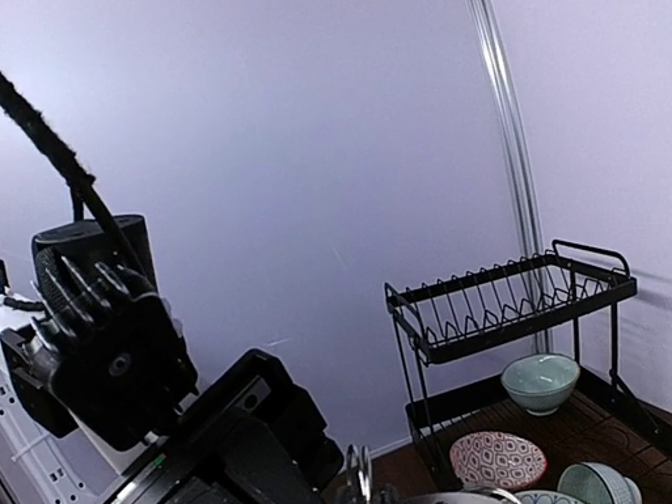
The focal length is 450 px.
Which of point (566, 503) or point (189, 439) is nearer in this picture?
point (189, 439)

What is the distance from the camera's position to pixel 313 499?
124 mm

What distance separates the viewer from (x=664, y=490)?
0.360m

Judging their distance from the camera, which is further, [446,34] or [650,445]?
[446,34]

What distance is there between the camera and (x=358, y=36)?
0.638 metres

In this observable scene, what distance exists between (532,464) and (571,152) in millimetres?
467

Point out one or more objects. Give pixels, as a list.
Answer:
- wire ring (494, 491)

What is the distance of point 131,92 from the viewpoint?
55.3cm

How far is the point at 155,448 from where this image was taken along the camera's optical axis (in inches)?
5.63

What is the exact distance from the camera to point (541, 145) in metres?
0.685

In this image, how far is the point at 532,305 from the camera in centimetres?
71.8

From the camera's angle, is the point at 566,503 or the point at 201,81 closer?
the point at 566,503

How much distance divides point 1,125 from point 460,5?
0.762 m

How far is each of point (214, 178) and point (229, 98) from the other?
11.6 cm

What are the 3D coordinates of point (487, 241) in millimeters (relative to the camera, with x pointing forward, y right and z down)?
(744, 264, -19)

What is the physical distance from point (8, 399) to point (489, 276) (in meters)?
0.631

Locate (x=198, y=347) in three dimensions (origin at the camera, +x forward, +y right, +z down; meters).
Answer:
(0.617, -0.201, 0.138)

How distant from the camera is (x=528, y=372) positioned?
621mm
